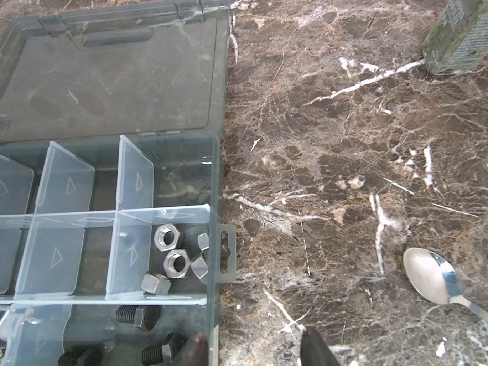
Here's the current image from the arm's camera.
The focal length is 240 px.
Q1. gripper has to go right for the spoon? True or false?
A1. true

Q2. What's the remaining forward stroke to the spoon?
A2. 0.089 m

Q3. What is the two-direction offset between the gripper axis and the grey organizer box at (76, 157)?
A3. left by 0.175 m, then up by 0.021 m

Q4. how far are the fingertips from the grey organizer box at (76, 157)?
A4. 0.246 m

